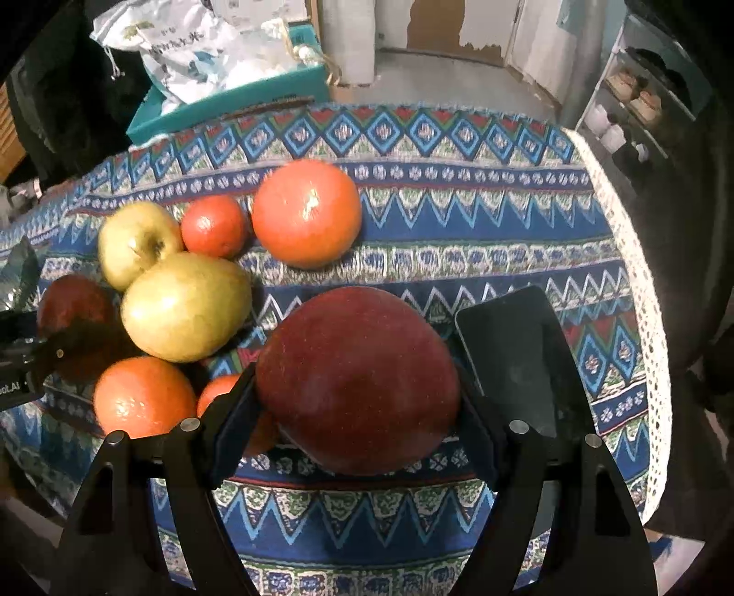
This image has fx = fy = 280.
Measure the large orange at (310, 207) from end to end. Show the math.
Physical span ≈ 6.3 cm
Edge pixels: (279, 260), (336, 166)
Span in the image = √((336 - 279)² + (260 - 166)²) = 110 px
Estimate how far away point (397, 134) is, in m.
0.208
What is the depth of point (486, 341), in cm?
15.2
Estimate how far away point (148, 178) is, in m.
0.209
